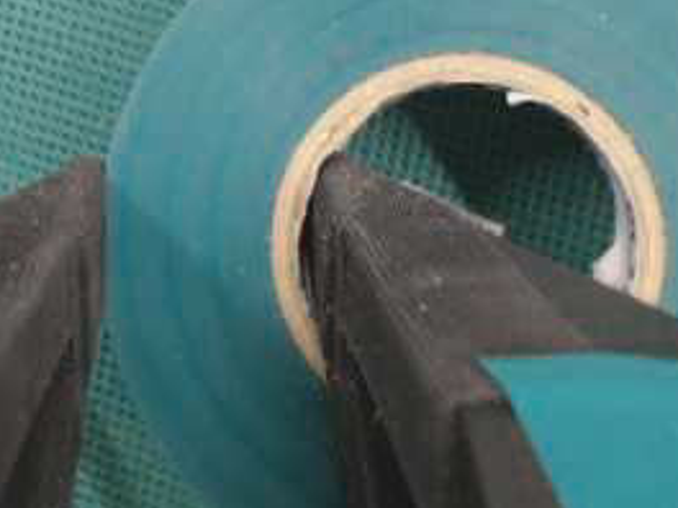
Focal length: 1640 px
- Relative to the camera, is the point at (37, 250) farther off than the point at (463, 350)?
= yes
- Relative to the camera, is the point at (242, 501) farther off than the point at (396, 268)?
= yes
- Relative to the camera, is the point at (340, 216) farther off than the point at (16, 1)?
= no
